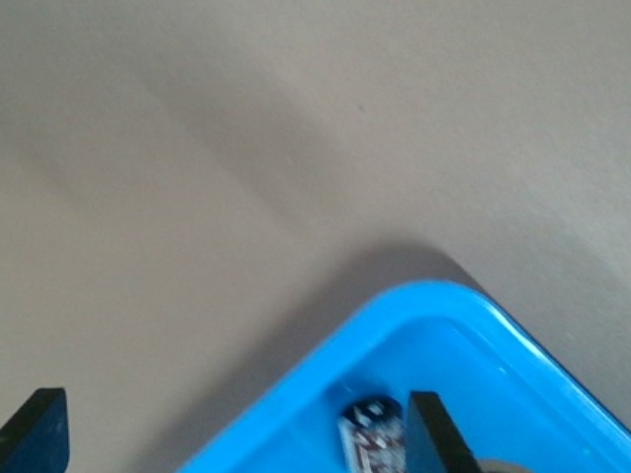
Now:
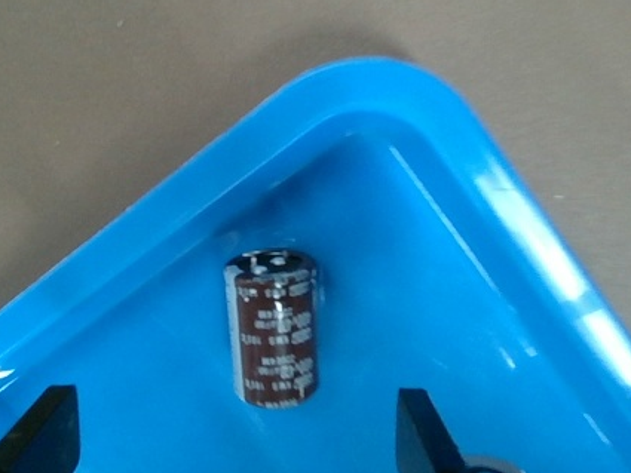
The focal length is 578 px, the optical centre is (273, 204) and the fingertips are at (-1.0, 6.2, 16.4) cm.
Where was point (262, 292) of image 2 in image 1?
[369, 438]
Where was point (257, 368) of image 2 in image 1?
out of view
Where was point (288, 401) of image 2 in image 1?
out of view
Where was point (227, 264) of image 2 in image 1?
[340, 417]
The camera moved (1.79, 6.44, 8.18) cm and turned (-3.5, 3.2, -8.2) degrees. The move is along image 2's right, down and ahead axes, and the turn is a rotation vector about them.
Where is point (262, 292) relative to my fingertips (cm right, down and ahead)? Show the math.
Match in image 1: (369, 438)
Lens distortion: small
Without the rotation = (369, 438) rotated by (3.5, -3.2, 8.2) degrees = (304, 405)
Disparity in y = 405 - 292 = 113 px
Pixels from centre = 405 - 204 = 201 px
Depth = (focal length * move down - pixels from centre * move ahead) / disparity = (578 * 6.44 - 201 * 8.18) / 113 = (3722.32 - 1644.18) / 113 = 2078.14 / 113 = 18.4 cm
Right of the camera = (x - centre x) * depth / focal length = (262 - 273) * 18.4 / 578 = -0.4 cm
Down from the camera = (y - centre y) * depth / focal length = (292 - 204) * 18.4 / 578 = 2.8 cm
Offset = (right, down, depth) - fingertips = (-0.4, 2.8, 18.4) - (-1.0, 6.2, 16.4) = (0.6, -3.4, 2.0) cm
Would the fingertips close on that exact spot? no
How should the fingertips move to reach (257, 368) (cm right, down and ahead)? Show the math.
Match in image 1: out of view, so can't triangulate
Depth by eye ≈ 18.4 cm
Right of the camera = (x - centre x) * depth / focal length = (257 - 273) * 18.4 / 578 = -0.5 cm
Down from the camera = (y - centre y) * depth / focal length = (368 - 204) * 18.4 / 578 = 5.2 cm
Offset = (right, down, depth) - fingertips = (-0.5, 5.2, 18.4) - (-1.0, 6.2, 16.4) = (0.5, -1.0, 2.0) cm
Would the fingertips close on that exact spot? no
